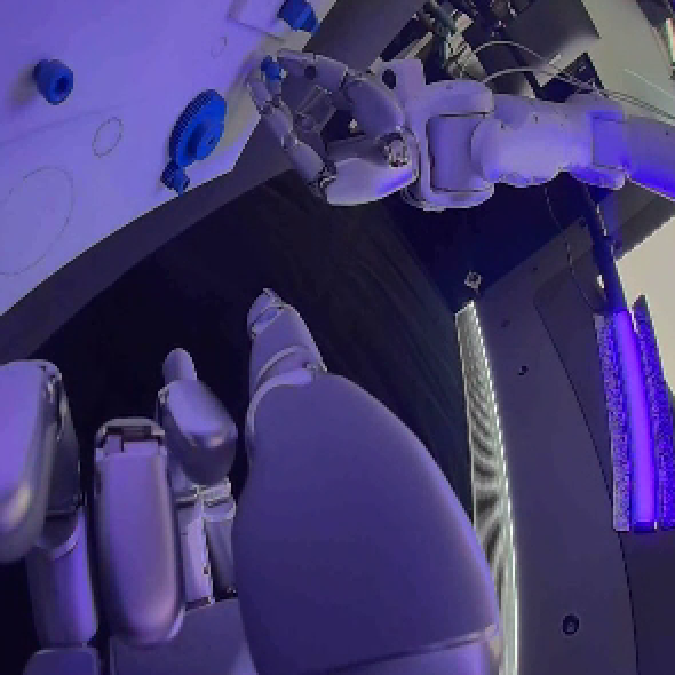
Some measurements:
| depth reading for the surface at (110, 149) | 15.8 cm |
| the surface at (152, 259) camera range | 36.5 cm |
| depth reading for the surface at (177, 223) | 39.5 cm |
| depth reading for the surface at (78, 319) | 24.7 cm |
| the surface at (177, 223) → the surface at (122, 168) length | 22.7 cm |
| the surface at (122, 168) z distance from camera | 18.1 cm |
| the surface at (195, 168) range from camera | 30.3 cm |
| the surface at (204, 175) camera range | 34.0 cm |
